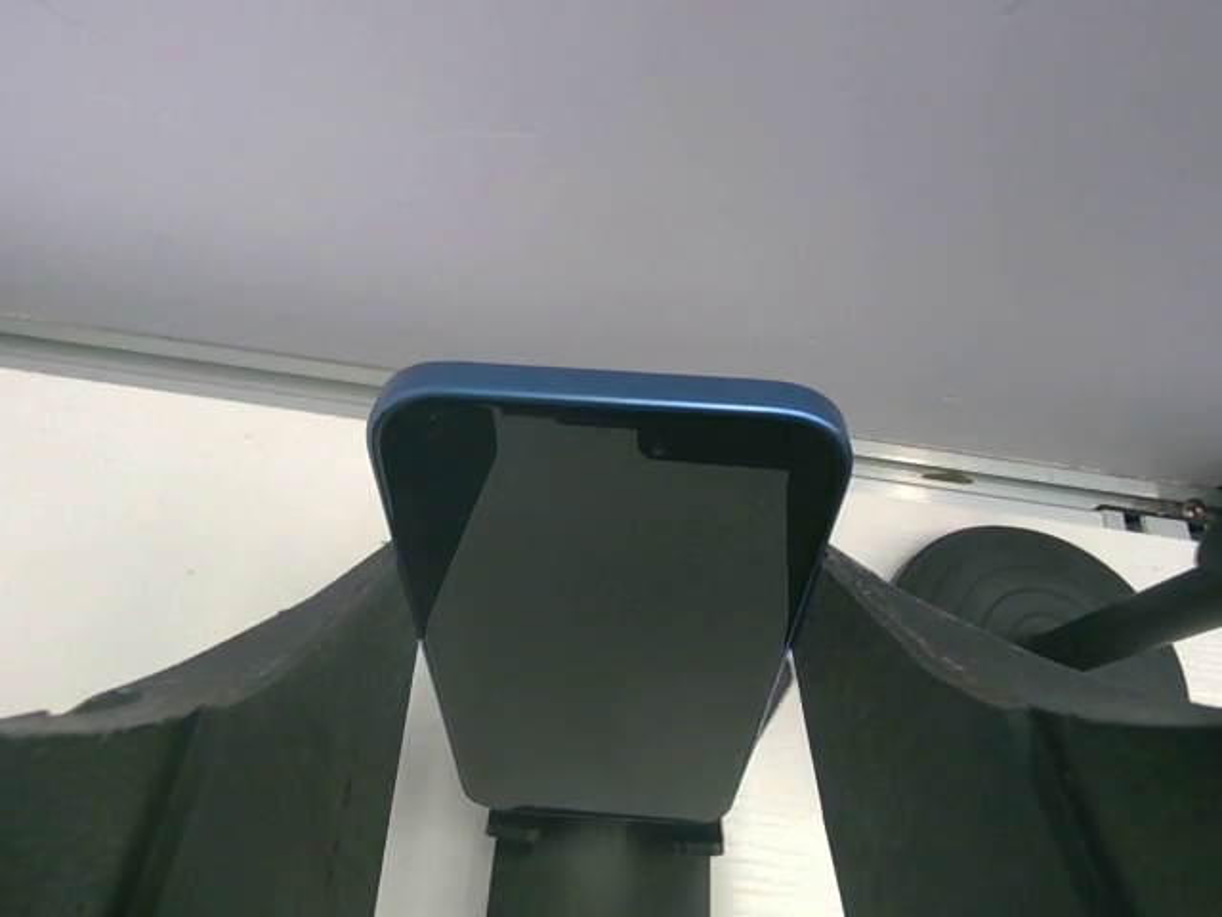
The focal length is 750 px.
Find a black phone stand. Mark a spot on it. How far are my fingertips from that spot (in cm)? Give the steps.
Where the fingertips would meet: pixel (606, 556), depth ≈ 14.9 cm
Black phone stand: pixel (602, 870), depth ≈ 23.5 cm
Ahead = object depth - fingertip depth = 23.5 - 14.9 = 8.6 cm
Right of the fingertips ≈ -0.2 cm
Down from the fingertips ≈ 11.0 cm
Straight-line distance = √(ahead² + right² + down²) = √(8.6² + (-0.2)² + 11.0²) = 14.0 cm
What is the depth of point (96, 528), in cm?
29.0
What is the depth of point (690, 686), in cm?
14.8
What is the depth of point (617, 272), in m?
0.303
